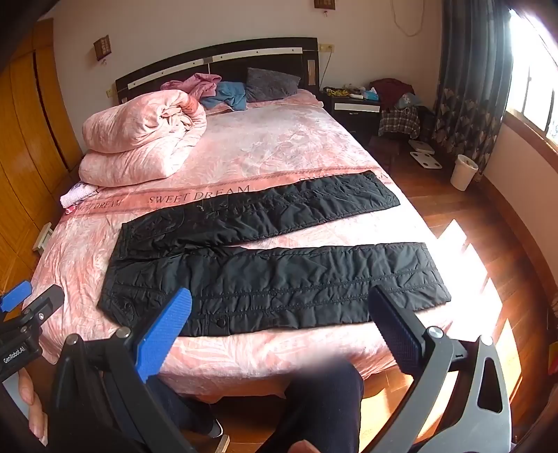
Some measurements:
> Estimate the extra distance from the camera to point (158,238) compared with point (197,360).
0.199 metres.
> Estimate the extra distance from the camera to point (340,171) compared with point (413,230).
0.208 metres.
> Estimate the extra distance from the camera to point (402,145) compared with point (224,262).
1.383 metres.
